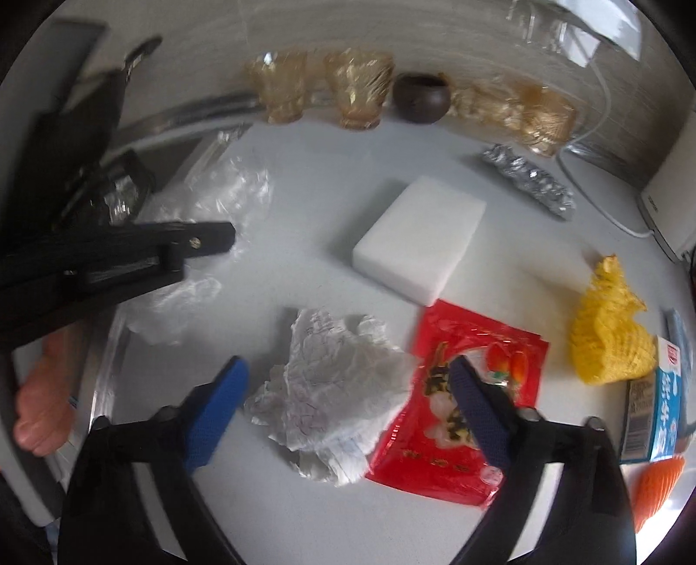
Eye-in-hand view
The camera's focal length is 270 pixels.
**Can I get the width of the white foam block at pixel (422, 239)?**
61 mm.

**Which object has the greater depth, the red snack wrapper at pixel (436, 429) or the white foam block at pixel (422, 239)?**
The white foam block.

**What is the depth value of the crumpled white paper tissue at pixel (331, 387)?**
118 mm.

